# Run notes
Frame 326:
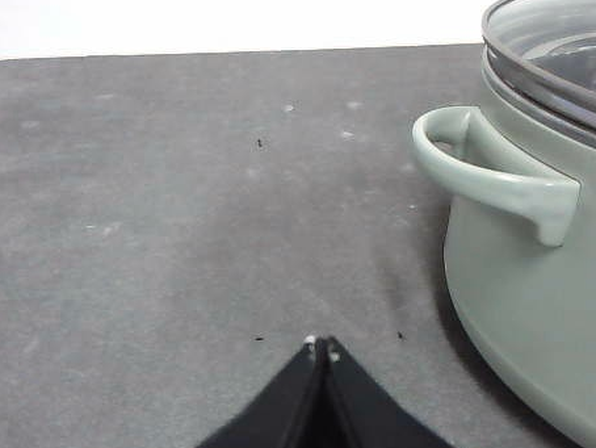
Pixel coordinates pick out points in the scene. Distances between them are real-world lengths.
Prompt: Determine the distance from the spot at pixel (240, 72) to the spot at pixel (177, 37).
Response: 11.4 cm

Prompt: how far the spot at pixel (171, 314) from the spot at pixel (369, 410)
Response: 23.9 cm

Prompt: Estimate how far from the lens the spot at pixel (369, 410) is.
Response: 9.5 cm

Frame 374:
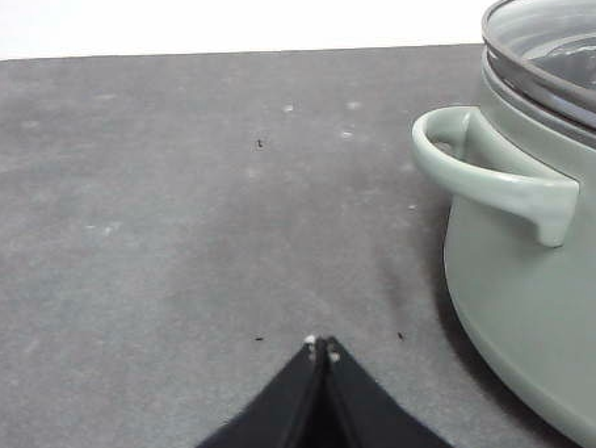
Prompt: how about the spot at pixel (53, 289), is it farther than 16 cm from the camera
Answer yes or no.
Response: Yes

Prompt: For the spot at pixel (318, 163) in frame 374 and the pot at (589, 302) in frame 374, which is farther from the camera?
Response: The spot at pixel (318, 163) in frame 374

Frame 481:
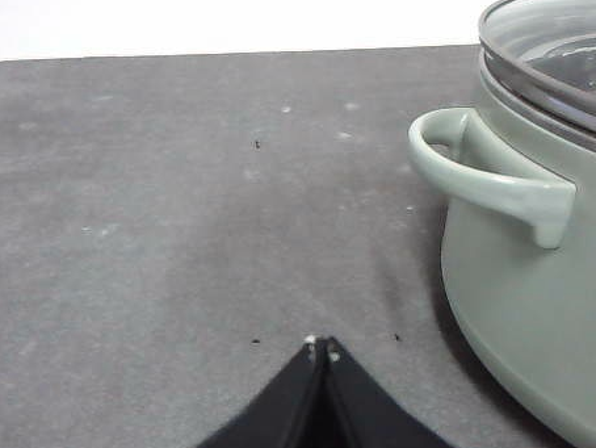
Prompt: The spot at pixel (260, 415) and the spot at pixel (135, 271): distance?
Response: 27.3 cm

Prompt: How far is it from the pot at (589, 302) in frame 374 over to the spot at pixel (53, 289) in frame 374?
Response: 27.5 cm

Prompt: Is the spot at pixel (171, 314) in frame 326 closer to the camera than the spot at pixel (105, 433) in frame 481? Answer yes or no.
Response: No

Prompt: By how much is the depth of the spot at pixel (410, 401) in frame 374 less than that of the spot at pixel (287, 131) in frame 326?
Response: 26.1 cm

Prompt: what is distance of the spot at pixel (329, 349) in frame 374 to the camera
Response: 12.4 cm

